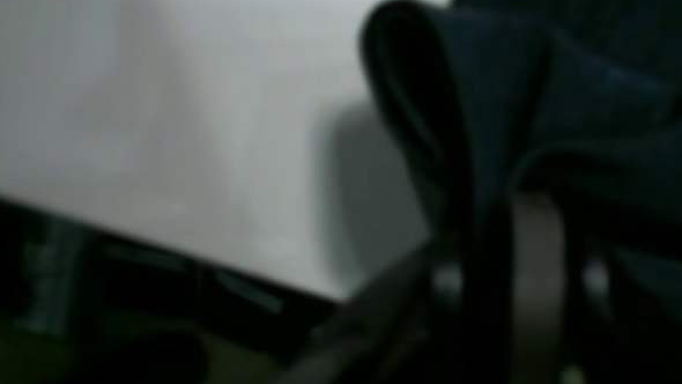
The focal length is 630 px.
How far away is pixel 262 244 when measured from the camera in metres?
0.12

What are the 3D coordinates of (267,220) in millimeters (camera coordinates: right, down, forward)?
(-12, 5, 120)

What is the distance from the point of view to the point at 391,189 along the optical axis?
0.12 meters

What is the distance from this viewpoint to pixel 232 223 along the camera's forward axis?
12.1 centimetres

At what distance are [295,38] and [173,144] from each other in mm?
28

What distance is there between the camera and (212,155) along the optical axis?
120 mm

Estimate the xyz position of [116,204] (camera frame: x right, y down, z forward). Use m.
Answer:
(-0.038, 0.003, 0.124)

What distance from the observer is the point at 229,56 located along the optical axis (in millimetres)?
118

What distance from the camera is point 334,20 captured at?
0.11 meters

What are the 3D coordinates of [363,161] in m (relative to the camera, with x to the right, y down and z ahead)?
(0.004, -0.005, 0.115)

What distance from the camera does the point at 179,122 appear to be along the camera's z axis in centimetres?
12.0

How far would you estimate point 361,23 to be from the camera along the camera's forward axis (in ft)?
0.37

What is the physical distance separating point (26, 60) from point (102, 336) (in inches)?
34.70

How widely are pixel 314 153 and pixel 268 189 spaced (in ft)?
0.03

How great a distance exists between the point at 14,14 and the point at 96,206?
0.108 ft

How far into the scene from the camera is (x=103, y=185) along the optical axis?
0.407ft
